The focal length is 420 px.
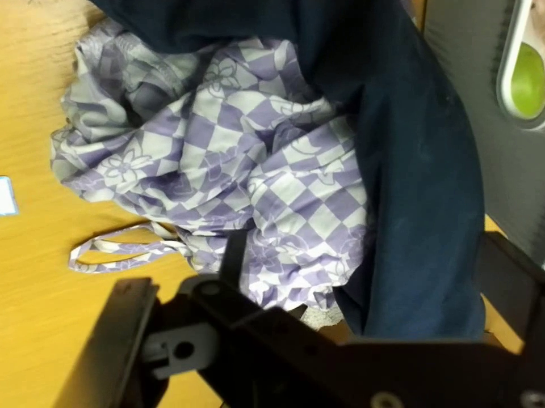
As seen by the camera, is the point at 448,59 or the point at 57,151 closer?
the point at 57,151

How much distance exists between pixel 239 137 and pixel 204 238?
0.09 meters

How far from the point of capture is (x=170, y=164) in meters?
0.22

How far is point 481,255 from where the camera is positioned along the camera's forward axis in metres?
0.15

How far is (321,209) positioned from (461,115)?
9.3 cm

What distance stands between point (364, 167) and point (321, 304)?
144 millimetres

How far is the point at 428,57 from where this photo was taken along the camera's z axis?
217 millimetres

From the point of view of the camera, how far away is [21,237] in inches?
12.46

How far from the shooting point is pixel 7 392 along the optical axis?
1.367 feet

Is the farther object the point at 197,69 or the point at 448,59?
the point at 448,59

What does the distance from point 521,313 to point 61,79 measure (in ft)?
0.87

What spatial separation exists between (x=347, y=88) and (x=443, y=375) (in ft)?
0.48

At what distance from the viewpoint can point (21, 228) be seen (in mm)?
312

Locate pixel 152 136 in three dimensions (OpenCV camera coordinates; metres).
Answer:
(-0.060, -0.034, 0.212)

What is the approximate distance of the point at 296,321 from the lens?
9.3 cm

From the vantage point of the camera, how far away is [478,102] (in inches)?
9.41

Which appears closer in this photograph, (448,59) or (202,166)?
(202,166)

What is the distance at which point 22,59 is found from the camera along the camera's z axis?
0.805 feet

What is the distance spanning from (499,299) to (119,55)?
0.694 feet

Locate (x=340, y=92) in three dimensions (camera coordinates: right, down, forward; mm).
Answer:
(34, -55, 204)

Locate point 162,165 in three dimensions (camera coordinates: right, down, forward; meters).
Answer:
(-0.057, -0.020, 0.220)
